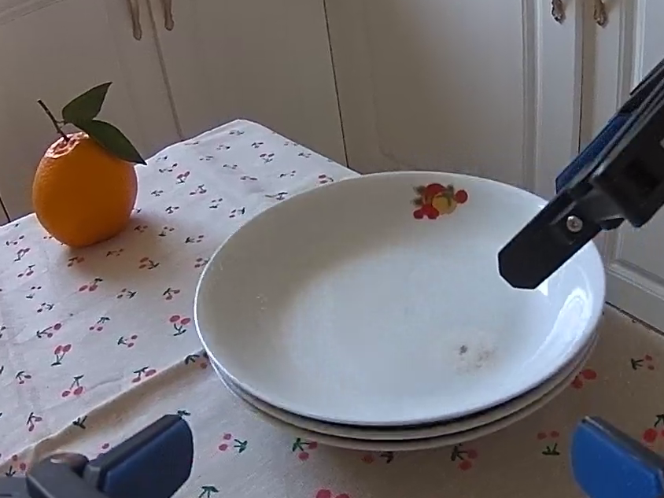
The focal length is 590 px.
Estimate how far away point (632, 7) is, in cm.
64.3
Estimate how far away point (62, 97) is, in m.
0.901
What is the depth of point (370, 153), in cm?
129.0
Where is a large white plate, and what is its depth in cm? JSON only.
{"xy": [361, 302], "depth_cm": 29.9}
